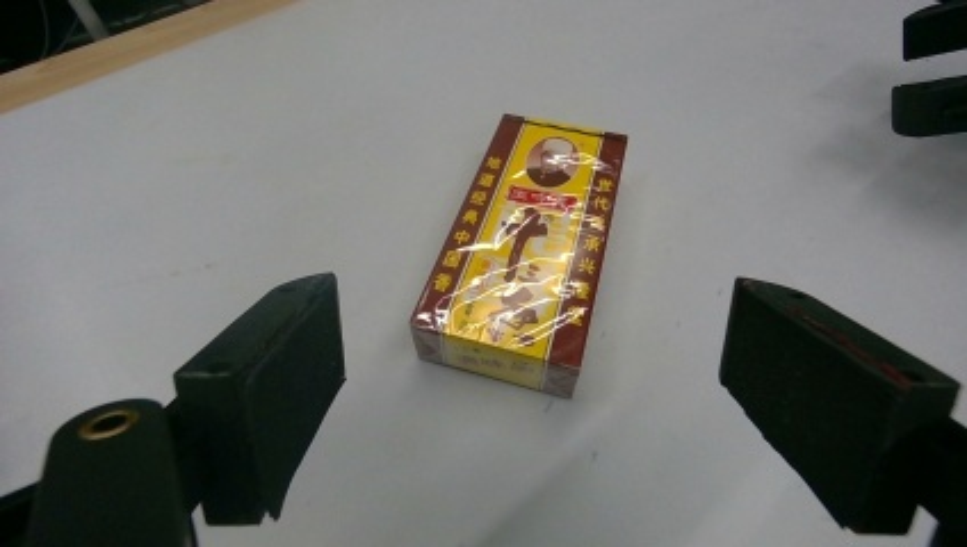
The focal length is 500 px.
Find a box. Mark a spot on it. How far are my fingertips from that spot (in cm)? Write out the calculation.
Where the fingertips would meet: pixel (526, 306), depth ≈ 11.4 cm
Box: pixel (505, 306), depth ≈ 16.8 cm
Ahead = object depth - fingertip depth = 16.8 - 11.4 = 5.4 cm
Right of the fingertips ≈ -0.2 cm
Down from the fingertips ≈ 0.4 cm
Distance = √(ahead² + right² + down²) = √(5.4² + (-0.2)² + 0.4²) = 5.4 cm
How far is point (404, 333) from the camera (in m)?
0.19
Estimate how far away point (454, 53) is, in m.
0.30
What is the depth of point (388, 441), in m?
0.17
